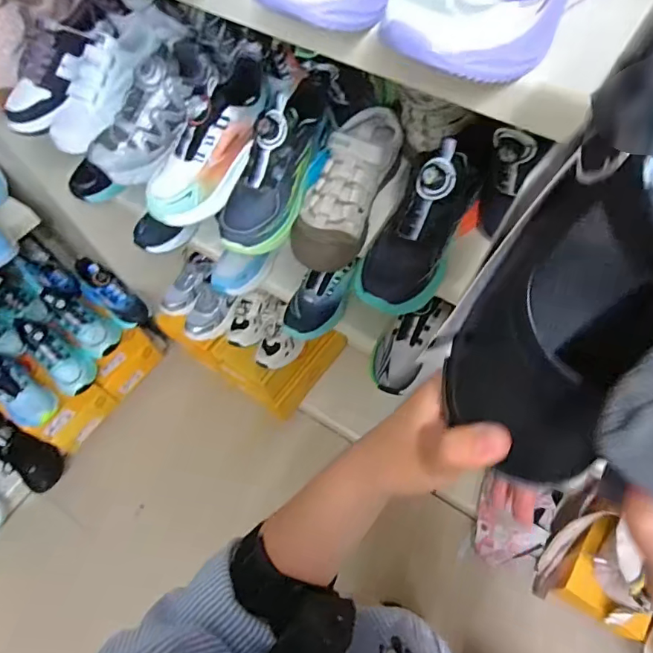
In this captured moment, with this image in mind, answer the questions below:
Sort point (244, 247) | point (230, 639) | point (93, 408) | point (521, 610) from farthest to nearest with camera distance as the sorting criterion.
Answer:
1. point (93, 408)
2. point (521, 610)
3. point (244, 247)
4. point (230, 639)

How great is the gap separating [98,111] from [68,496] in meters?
1.273

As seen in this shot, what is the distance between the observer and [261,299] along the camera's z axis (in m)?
1.270

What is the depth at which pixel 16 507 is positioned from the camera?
4.733 ft

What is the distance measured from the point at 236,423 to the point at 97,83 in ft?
4.588

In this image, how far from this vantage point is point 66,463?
155.4cm

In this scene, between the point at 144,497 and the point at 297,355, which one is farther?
the point at 144,497

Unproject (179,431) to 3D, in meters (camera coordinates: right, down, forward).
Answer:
(-0.528, 0.400, 1.798)

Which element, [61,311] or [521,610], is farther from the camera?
[61,311]

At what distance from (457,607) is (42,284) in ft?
4.649

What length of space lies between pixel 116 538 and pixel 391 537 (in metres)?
1.043

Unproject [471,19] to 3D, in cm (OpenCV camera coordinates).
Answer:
(9.3, -19.0, 29.2)

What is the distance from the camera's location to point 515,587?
1.150 meters

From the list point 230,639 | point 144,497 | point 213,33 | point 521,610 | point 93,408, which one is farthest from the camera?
point 144,497

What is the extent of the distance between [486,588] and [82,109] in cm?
134.9

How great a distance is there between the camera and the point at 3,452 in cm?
140.2

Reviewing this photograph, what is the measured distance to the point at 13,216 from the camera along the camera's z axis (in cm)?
113.9

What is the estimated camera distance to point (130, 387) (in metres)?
1.536

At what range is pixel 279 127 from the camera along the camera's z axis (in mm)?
588

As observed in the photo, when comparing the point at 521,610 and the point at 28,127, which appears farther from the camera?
the point at 521,610

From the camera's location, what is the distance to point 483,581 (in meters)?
1.181

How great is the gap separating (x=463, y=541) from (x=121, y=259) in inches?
46.79

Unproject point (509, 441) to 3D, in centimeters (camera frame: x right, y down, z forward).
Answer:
(7.8, 4.9, 18.8)
